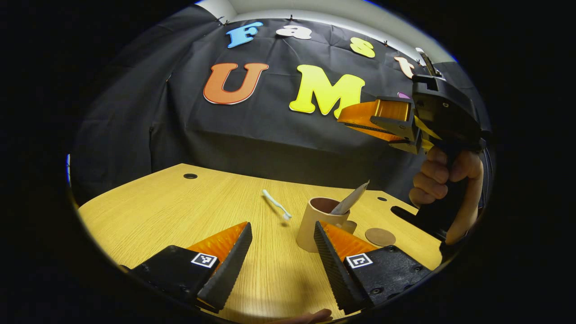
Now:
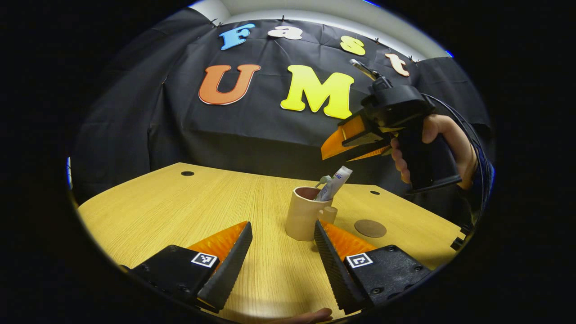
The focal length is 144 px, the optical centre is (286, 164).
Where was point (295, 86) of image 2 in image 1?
[305, 87]
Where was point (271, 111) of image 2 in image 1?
[279, 112]
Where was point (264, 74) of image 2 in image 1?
[272, 73]
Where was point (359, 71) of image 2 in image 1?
[369, 74]
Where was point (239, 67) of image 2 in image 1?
[246, 66]
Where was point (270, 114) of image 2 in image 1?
[278, 116]
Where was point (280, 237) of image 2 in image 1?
[290, 250]
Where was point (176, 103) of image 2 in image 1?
[180, 102]
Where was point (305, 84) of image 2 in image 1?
[315, 85]
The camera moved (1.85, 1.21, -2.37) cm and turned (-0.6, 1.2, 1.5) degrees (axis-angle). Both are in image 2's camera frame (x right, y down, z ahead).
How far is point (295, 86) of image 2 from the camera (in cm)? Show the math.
In image 1: (305, 87)
Lens distortion: too large to triangulate
Depth by eye ~ 56.6 cm
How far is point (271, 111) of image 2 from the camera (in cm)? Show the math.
In image 1: (279, 112)
Lens distortion: too large to triangulate
Depth by eye ~ 57.8 cm
